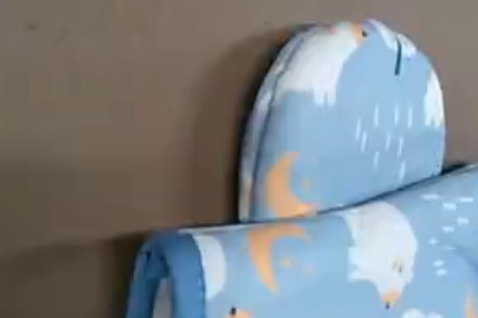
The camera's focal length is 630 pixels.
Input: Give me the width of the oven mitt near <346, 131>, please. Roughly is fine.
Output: approximately 6 cm
